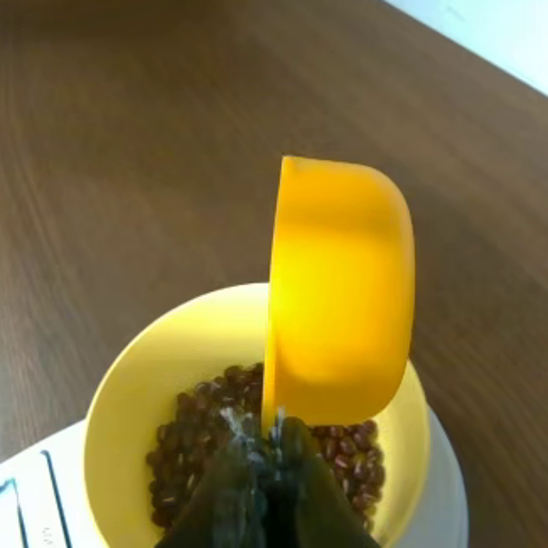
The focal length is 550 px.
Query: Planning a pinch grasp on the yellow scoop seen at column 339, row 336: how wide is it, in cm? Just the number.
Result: 3.0
